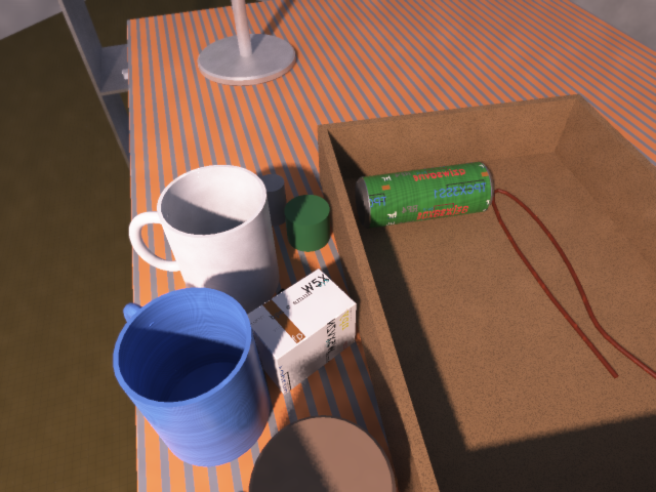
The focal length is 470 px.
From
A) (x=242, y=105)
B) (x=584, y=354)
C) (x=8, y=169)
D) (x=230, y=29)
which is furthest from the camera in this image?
(x=8, y=169)

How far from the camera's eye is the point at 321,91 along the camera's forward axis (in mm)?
689

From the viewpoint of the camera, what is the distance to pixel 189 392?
37.4cm

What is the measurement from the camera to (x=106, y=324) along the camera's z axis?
1540 mm

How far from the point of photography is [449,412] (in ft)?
1.179

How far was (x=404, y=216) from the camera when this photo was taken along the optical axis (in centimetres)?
46.8

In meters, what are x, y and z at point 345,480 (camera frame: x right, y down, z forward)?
(0.009, 0.117, 0.233)

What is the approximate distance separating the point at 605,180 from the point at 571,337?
0.195 m

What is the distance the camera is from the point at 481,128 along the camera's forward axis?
52.9 centimetres

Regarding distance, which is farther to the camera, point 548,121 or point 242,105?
point 242,105

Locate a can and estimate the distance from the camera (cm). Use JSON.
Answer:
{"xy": [423, 194], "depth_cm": 46.1}

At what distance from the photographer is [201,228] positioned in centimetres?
44.2

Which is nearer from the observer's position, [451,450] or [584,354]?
[451,450]

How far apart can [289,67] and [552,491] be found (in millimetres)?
639

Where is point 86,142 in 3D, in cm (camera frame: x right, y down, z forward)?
(-115.2, -49.1, 223.3)

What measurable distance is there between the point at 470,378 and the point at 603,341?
4.83 inches

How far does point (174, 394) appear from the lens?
37.3cm

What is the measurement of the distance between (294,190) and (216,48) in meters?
0.364

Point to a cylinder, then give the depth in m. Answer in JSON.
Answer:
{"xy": [308, 222], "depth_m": 0.451}

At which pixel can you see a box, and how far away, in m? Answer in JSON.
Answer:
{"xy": [302, 329], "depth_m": 0.347}
